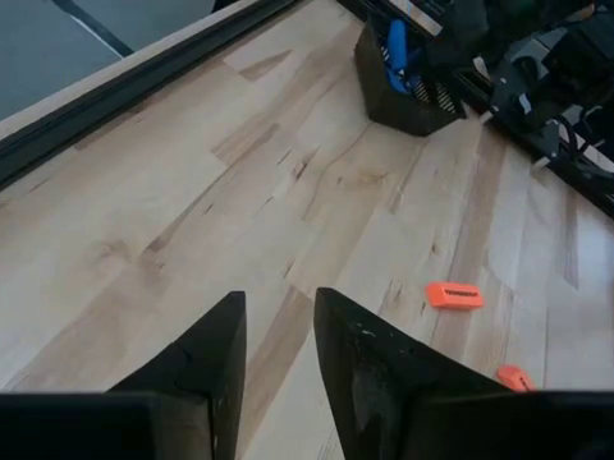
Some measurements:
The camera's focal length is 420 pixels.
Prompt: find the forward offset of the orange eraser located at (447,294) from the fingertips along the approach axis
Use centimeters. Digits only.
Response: 24.1

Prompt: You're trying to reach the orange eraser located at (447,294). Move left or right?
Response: right

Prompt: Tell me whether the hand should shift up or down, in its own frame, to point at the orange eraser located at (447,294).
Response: down

